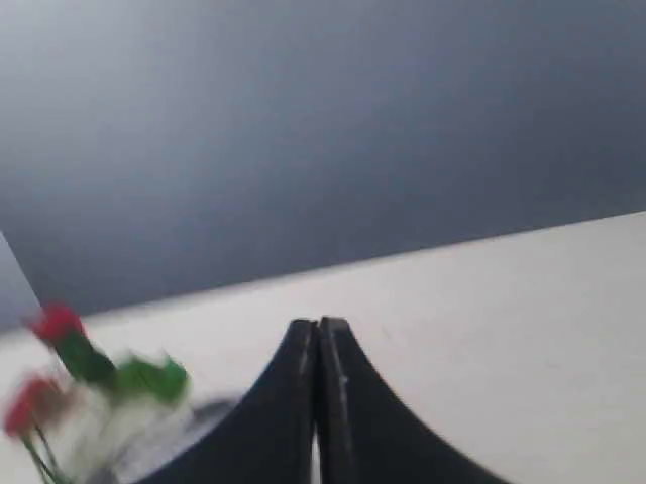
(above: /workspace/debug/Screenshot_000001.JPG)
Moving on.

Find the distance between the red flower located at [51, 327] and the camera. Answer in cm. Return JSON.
{"estimate_cm": 58.0}

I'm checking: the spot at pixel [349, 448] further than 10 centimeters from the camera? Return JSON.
{"estimate": false}

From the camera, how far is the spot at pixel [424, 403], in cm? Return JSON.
{"estimate_cm": 42.9}

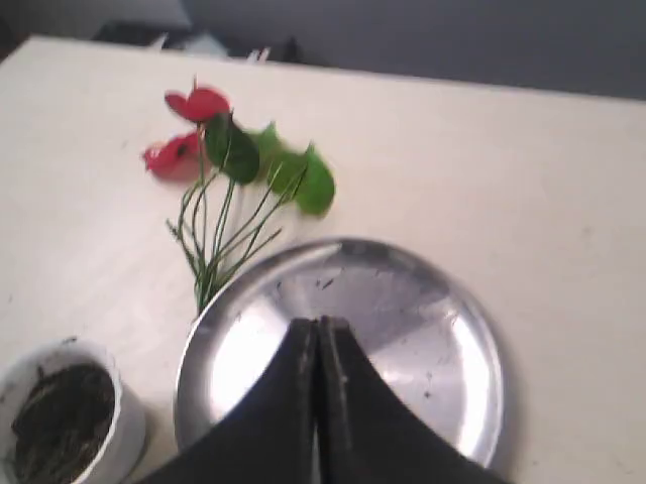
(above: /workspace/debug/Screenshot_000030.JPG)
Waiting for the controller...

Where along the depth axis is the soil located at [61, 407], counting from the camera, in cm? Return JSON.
{"estimate_cm": 38.1}

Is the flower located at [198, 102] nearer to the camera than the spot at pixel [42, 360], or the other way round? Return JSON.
{"estimate": "spot at pixel [42, 360]"}

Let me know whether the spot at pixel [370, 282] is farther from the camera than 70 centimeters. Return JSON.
{"estimate": false}

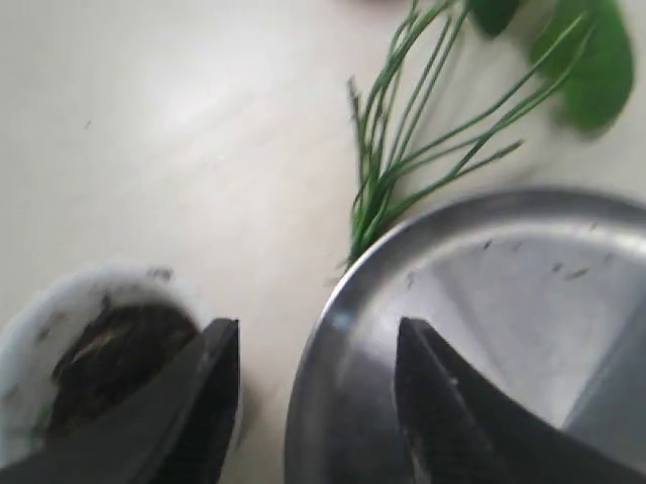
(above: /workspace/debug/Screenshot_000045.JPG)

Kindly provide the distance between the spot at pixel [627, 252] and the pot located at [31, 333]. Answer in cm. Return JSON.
{"estimate_cm": 29.5}

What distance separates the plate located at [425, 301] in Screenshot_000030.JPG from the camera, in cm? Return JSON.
{"estimate_cm": 42.7}

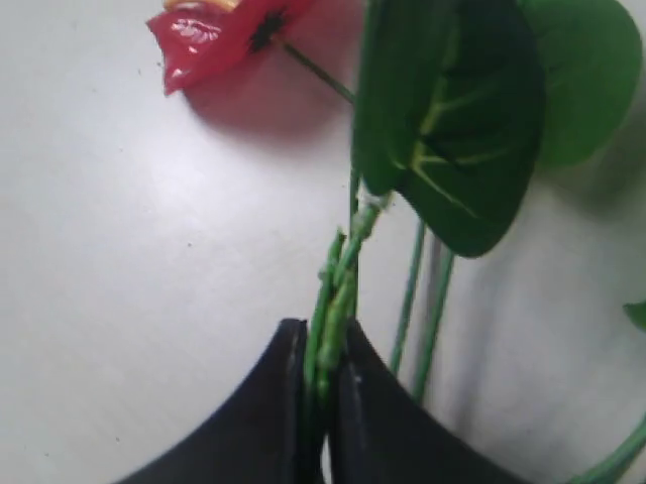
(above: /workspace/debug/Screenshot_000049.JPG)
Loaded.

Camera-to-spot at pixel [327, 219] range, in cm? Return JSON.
{"estimate_cm": 18.1}

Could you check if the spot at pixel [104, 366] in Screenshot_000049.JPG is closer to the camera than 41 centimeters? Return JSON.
{"estimate": true}

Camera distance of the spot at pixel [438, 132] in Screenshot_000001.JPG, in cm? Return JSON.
{"estimate_cm": 89.4}

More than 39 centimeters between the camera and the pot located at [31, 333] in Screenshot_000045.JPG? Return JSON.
{"estimate": false}

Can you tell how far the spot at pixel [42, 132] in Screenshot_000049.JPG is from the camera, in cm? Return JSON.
{"estimate_cm": 23.7}

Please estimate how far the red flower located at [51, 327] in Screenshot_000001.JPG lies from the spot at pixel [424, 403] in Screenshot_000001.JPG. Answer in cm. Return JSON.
{"estimate_cm": 42.9}

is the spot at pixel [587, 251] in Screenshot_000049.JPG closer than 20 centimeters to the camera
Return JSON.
{"estimate": true}

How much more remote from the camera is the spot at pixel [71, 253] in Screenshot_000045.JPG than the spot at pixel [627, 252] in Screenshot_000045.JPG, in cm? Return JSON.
{"estimate_cm": 8.5}

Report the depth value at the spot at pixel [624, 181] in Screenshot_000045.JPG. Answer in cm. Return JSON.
{"estimate_cm": 27.2}

